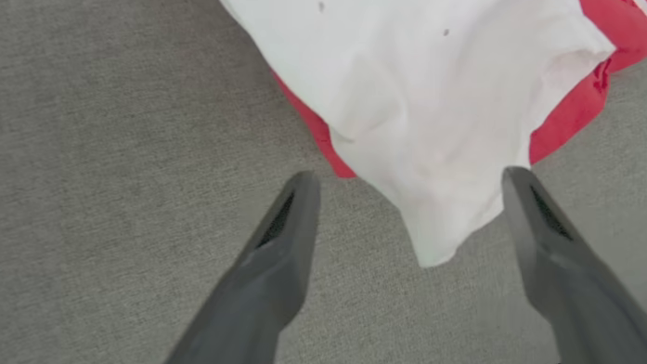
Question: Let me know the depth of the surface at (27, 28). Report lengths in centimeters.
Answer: 19.7 cm

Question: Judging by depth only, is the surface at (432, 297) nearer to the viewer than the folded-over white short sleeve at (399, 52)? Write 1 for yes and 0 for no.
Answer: 0

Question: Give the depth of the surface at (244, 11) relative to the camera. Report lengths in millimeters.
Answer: 133 mm

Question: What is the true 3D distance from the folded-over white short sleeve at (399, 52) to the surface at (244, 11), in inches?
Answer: 1.9 in

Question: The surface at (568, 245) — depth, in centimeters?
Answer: 7.4 cm

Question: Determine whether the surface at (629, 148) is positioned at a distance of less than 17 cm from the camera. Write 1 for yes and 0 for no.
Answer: 0

